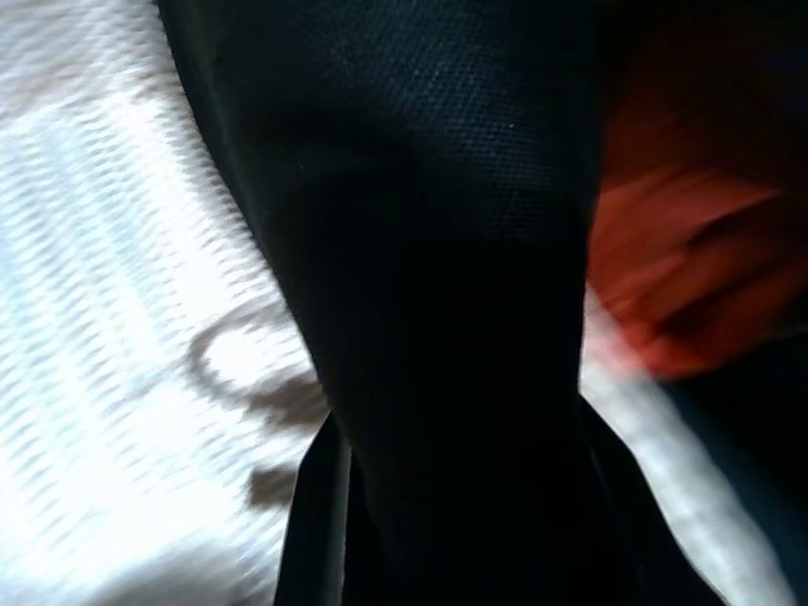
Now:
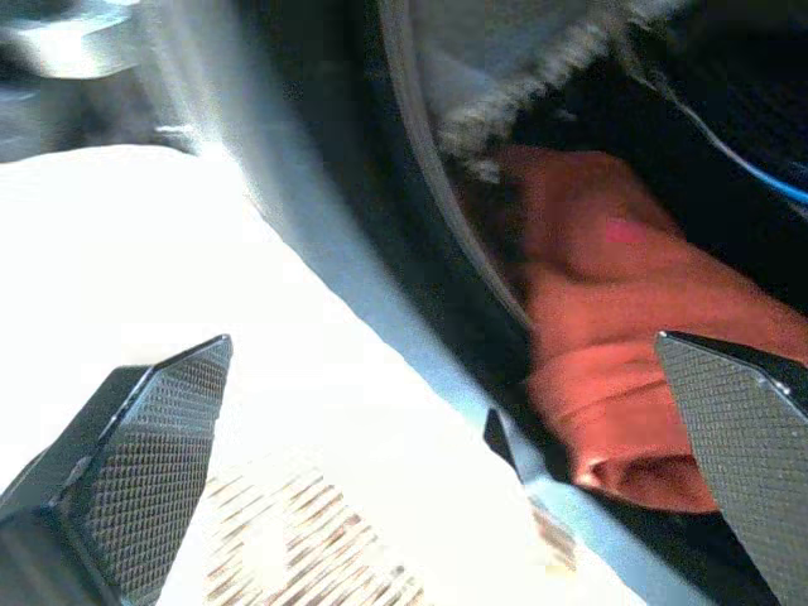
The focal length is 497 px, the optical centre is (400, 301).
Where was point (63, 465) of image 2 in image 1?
on the gripper
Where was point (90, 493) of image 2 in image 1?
on the gripper
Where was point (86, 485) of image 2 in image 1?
on the gripper
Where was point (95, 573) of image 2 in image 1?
on the gripper
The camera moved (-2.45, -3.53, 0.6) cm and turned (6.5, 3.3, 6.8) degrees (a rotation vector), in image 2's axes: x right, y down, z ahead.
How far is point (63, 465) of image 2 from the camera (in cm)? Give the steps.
Match in image 1: it moves with the camera, so can't triangulate
Estimated depth ≈ 6.2 cm
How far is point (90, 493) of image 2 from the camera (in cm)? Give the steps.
Match in image 1: it moves with the camera, so can't triangulate
Estimated depth ≈ 6.2 cm
